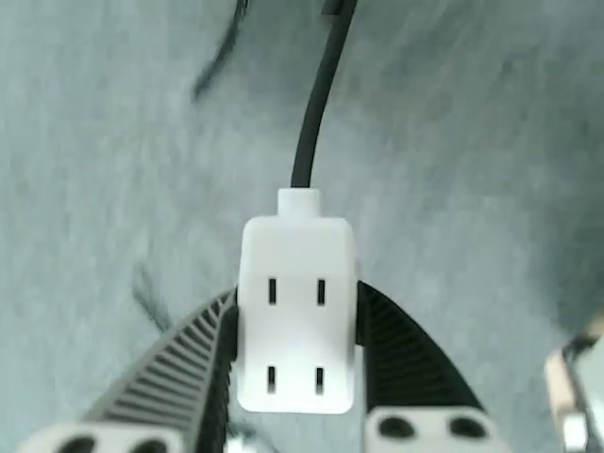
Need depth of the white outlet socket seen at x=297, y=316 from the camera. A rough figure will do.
From where the picture was taken, the white outlet socket seen at x=297, y=316 is about 116 mm away.
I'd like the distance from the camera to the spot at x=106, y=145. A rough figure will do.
In this image, the depth of the spot at x=106, y=145 is roughly 257 mm.
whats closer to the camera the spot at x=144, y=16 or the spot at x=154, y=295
Of the two, the spot at x=144, y=16 and the spot at x=154, y=295, the one nearest the camera is the spot at x=144, y=16.
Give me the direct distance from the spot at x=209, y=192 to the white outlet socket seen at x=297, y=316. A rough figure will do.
The 3D distance between the spot at x=209, y=192 and the white outlet socket seen at x=297, y=316 comes to 152 mm.
